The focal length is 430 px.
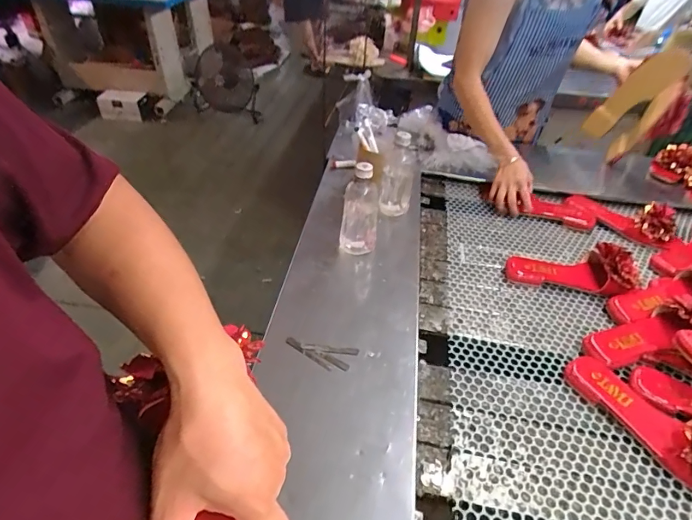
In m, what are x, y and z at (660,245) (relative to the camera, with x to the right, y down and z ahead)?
(0.680, -0.031, 0.937)

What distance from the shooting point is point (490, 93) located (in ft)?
3.682

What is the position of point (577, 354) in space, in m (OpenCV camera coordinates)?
(0.381, 0.155, 0.714)

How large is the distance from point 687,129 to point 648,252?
1461 mm

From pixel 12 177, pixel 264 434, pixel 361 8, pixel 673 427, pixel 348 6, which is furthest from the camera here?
pixel 361 8

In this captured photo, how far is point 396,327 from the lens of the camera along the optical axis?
695 millimetres

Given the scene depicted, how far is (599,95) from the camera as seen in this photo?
1604mm

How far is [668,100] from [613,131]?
318 mm

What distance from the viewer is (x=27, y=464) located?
0.206 meters

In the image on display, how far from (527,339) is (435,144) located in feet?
2.131

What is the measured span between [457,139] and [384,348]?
795mm

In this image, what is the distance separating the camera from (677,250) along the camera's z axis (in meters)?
0.930

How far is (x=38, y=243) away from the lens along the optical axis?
0.280 metres

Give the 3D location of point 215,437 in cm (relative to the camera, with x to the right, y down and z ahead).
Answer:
(-8.3, 11.4, 27.7)

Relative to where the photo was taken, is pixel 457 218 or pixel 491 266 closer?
pixel 491 266

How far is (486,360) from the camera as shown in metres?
0.694

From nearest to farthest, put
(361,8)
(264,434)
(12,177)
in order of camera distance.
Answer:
(12,177) < (264,434) < (361,8)

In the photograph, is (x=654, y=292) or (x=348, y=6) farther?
(x=348, y=6)

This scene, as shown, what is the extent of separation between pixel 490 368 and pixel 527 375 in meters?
0.058

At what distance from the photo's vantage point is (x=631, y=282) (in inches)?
31.37

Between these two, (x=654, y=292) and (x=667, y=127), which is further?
(x=667, y=127)

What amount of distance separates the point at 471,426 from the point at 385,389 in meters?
0.132

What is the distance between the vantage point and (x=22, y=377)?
216 millimetres
